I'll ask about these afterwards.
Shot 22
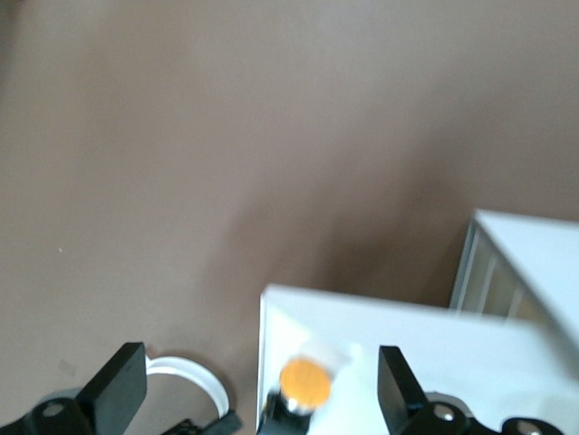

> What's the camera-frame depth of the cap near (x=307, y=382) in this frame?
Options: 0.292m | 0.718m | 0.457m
0.292m
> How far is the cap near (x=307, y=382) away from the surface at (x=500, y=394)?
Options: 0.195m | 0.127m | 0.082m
0.127m
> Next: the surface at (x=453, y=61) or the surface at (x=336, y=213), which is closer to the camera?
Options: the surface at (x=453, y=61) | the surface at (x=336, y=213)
the surface at (x=453, y=61)
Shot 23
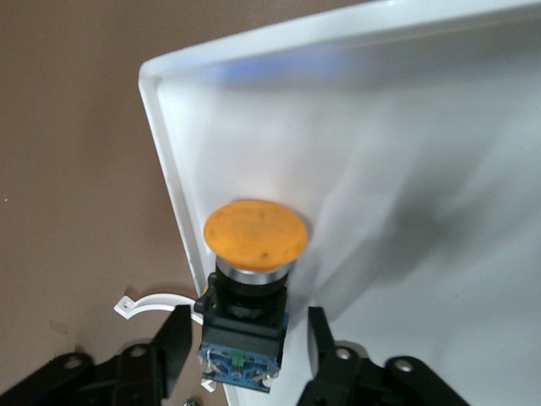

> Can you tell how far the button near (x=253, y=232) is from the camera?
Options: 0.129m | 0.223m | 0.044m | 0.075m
0.129m
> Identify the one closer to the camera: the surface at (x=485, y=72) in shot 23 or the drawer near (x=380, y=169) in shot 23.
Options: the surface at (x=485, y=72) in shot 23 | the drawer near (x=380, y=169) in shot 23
the surface at (x=485, y=72) in shot 23
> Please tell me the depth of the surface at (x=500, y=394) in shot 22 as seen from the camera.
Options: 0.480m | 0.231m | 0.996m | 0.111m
0.231m
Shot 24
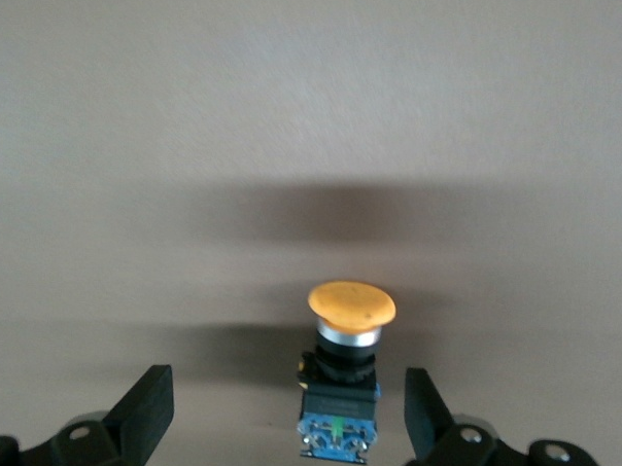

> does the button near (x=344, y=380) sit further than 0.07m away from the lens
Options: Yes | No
Yes
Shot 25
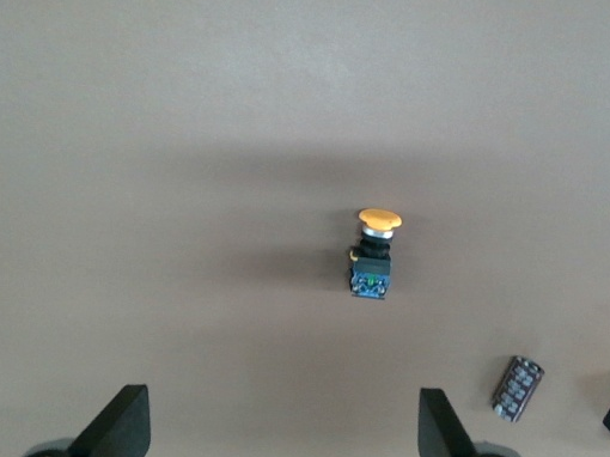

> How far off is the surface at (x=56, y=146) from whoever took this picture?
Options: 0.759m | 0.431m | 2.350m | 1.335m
0.431m
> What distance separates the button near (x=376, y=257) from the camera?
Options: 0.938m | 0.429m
0.429m
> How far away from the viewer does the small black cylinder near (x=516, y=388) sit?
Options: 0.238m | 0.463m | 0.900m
0.463m
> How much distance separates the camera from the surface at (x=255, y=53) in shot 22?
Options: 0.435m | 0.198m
0.435m
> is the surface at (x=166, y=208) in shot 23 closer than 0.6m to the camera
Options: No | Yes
Yes
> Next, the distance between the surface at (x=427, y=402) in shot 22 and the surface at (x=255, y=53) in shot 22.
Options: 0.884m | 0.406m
0.406m
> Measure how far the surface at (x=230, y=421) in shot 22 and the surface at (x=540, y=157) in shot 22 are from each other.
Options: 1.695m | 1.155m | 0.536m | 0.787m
0.536m
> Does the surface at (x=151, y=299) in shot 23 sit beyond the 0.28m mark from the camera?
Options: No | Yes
Yes
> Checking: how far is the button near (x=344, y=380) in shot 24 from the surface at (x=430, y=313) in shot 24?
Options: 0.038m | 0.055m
0.055m
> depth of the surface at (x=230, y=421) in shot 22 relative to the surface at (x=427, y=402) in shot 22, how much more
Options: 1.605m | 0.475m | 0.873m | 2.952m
0.475m
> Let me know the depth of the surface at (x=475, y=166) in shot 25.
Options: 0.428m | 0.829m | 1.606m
0.428m
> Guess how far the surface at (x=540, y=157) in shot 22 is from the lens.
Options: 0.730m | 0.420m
0.420m
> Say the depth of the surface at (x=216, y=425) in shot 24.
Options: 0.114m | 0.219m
0.219m
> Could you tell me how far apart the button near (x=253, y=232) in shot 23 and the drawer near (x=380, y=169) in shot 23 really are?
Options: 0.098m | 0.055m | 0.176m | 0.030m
0.055m
